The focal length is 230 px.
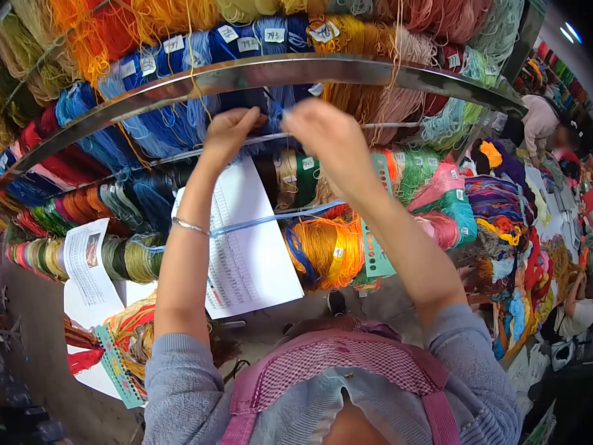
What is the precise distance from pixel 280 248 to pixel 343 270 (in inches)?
5.54

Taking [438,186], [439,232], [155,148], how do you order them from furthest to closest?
[438,186] > [439,232] > [155,148]

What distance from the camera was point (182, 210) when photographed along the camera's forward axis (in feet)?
1.00

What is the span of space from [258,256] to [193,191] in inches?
7.37

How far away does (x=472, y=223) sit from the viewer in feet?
1.38

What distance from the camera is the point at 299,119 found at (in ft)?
0.76

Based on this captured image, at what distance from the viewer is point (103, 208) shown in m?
0.50

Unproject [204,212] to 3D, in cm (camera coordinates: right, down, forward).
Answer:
(-13.5, -1.5, 32.1)

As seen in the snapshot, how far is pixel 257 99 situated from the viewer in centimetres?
32.5

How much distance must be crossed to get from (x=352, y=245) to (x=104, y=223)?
680mm

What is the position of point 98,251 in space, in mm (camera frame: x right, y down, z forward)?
(-541, 80, 455)

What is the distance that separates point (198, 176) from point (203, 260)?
5.07 inches

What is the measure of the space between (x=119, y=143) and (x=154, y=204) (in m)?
0.23

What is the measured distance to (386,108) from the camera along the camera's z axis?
1.063 feet

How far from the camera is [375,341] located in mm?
276

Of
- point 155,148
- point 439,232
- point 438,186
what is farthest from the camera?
point 438,186

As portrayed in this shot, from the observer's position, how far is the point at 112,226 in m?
0.58

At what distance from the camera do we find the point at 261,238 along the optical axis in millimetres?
444

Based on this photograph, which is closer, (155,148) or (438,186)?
(155,148)

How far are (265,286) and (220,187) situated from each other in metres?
0.22

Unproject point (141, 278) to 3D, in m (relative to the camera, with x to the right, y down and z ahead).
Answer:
(-0.375, 0.139, 0.458)

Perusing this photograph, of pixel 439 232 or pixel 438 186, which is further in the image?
pixel 438 186
